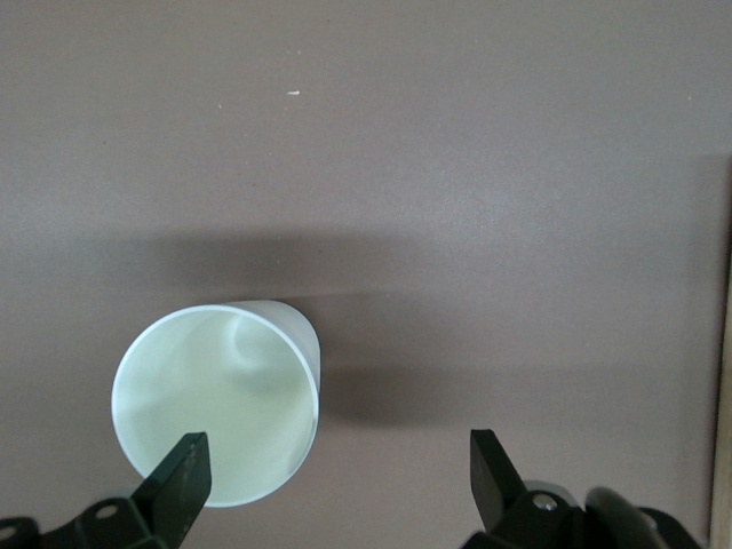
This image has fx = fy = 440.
What's the forward offset of the cup from the fingertips along the tool axis? Tell me briefly. The approach-axis offset between the TCP and the cup is 0.074 metres.
In image terms, is the cup left of the end effector? Return a boolean. True
